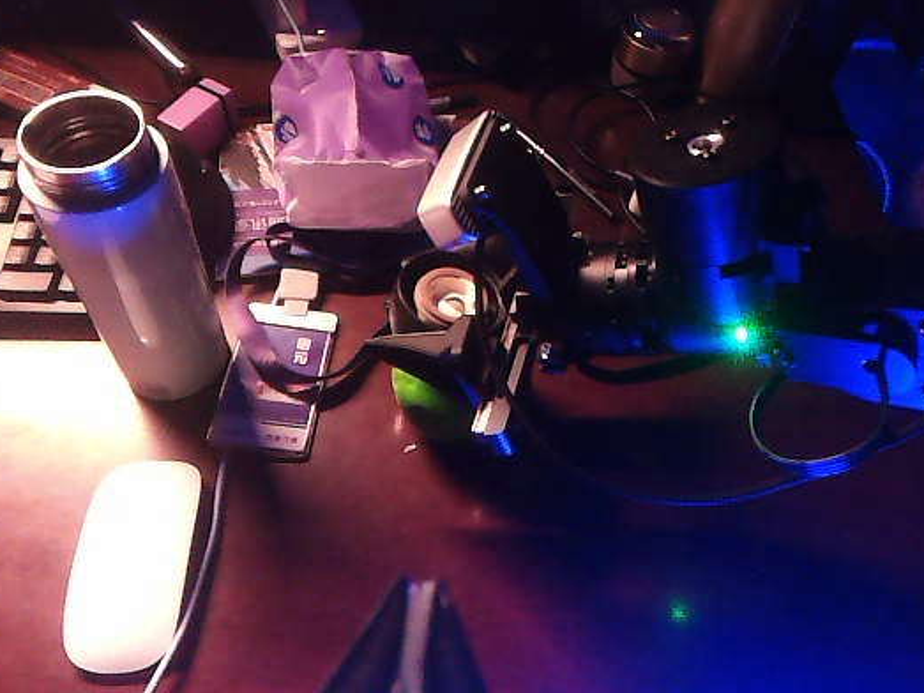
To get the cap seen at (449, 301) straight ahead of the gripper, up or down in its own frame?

down

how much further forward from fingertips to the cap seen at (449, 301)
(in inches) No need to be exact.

12 inches

